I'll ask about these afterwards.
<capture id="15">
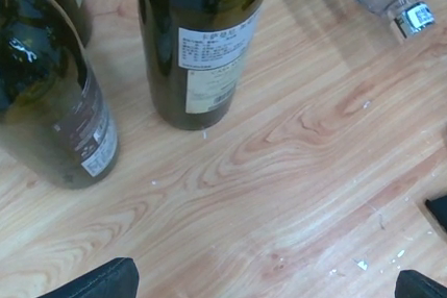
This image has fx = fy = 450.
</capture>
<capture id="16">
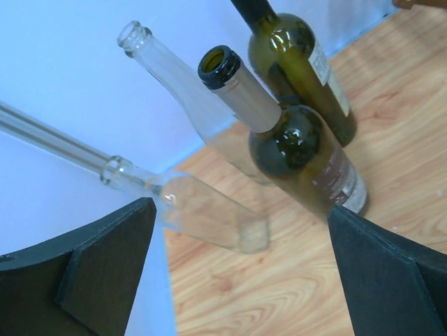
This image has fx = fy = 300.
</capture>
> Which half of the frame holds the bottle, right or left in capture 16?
right
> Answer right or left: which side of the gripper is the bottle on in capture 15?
left
